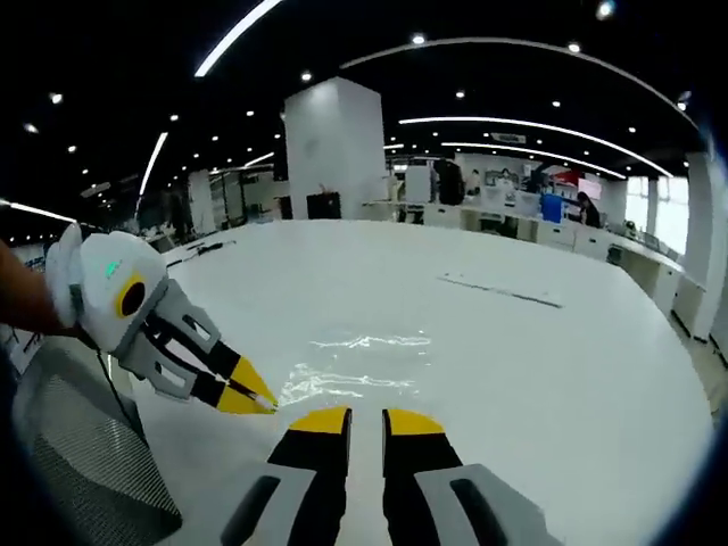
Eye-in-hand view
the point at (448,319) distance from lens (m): 0.4
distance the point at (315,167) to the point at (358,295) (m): 2.5
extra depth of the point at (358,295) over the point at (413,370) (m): 0.2
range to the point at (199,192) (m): 4.2
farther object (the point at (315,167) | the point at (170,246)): point at (170,246)
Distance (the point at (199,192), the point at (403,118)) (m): 4.6
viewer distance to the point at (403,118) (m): 3.6
